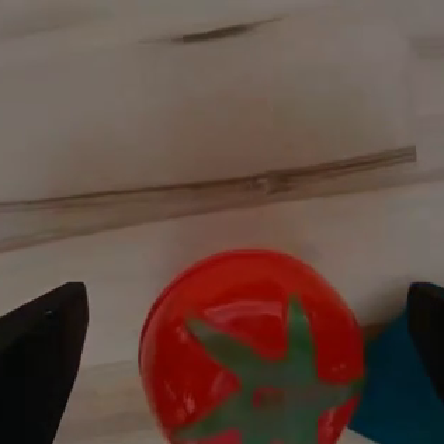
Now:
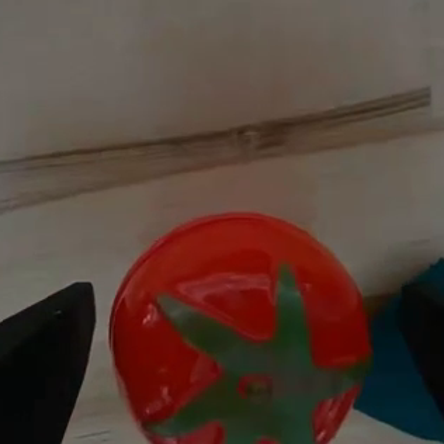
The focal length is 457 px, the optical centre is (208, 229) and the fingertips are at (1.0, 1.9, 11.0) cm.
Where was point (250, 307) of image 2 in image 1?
[265, 330]
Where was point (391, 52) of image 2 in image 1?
[381, 116]
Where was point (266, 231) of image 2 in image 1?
[277, 264]
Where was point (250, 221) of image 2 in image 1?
[264, 256]
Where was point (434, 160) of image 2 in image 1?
[420, 207]
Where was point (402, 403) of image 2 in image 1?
[393, 423]
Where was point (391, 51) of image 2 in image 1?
[381, 115]
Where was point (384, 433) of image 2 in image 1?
out of view
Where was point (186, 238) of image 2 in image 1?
[210, 269]
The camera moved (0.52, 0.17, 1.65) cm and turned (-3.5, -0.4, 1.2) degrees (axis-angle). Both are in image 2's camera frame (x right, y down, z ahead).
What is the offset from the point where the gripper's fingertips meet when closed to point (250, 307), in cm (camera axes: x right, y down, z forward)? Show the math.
Same point in image 1: (265, 330)
Lens distortion: small
Corrected for the turn = (265, 330) rotated by (3.5, 0.4, -1.2) degrees = (269, 300)
Shift in x = 269 - 250 = 19 px
Pixels from centre = 269 - 208 = 61 px
Depth = (focal length · move right - pixels from centre · move ahead) / shift = (457 · 0.52 - 61 · 1.65) / 19 = (237.64 - 100.65) / 19 = 136.99 / 19 = 7.2 cm
Right of the camera = (x - centre x) · depth / focal length = (250 - 208) · 7.2 / 457 = 0.7 cm
Down from the camera = (y - centre y) · depth / focal length = (307 - 229) · 7.2 / 457 = 1.2 cm
From the fingertips = (right, down, depth) - fingertips = (0.7, 1.2, 7.2) - (1.0, 1.9, 11.0) = (-0.3, -0.7, -3.8) cm
Would closing now pinch that exact spot? no
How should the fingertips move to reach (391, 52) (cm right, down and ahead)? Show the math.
Same point in image 1: (381, 116)
Lens distortion: small
Corrected for the turn = (381, 116) rotated by (3.5, 0.4, -1.2) degrees = (385, 82)
Shift in y = 82 - 52 = 30 px
Pixels from centre = 82 - 229 = -147 px
Depth = (focal length · move down - pixels from centre · move ahead) / shift = (457 · 0.17 - (-147) · 1.65) / 30 = (77.69 - (-242.55)) / 30 = 320.24 / 30 = 10.7 cm
Right of the camera = (x - centre x) · depth / focal length = (391 - 208) · 10.7 / 457 = 4.3 cm
Down from the camera = (y - centre y) · depth / focal length = (52 - 229) · 10.7 / 457 = -4.1 cm
From the fingertips = (right, down, depth) - fingertips = (4.3, -4.1, 10.7) - (1.0, 1.9, 11.0) = (3.3, -6.0, -0.3) cm
Would closing now pinch that exact spot? no
